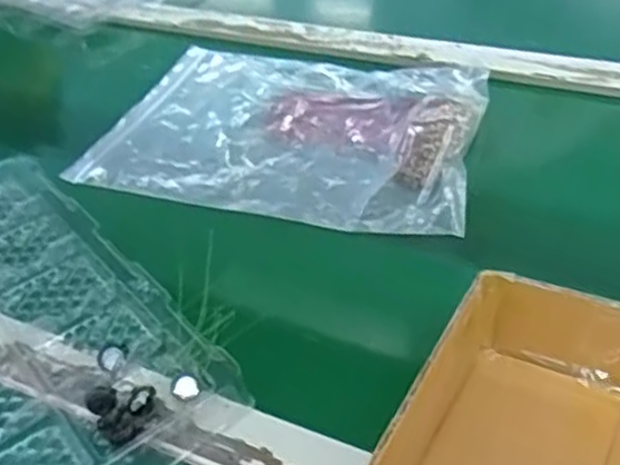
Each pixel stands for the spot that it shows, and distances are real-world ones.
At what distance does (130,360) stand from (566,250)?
0.949 ft

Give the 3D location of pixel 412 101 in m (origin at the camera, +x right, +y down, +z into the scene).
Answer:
(0.081, -0.103, 0.607)

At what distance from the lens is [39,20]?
96.4 cm

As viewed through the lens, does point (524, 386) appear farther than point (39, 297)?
No

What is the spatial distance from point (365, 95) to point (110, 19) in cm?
37.2

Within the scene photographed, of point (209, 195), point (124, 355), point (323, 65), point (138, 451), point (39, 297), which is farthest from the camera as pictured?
point (323, 65)

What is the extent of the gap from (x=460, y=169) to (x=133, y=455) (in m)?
0.296

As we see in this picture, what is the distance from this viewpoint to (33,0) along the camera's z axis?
3.184ft

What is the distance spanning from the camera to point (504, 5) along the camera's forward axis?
164.4cm

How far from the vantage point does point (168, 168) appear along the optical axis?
0.627 metres

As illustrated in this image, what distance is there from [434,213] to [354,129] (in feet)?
0.431

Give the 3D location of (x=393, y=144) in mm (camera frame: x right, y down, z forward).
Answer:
(64, -67, 586)

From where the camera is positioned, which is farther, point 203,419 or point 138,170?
point 138,170

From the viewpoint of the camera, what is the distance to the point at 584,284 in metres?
0.508

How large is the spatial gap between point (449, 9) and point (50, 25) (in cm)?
100.9

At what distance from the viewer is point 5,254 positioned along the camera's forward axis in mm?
537

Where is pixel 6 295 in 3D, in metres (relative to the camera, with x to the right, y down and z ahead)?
(-0.194, 0.040, 0.493)

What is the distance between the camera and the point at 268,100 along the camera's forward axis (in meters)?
0.680

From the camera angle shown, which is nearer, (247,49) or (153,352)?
(153,352)

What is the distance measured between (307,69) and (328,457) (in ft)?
1.397

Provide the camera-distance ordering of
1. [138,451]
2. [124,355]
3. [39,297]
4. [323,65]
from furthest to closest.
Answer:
[323,65], [39,297], [124,355], [138,451]

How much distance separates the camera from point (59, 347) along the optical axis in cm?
45.6

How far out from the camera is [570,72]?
2.209 feet
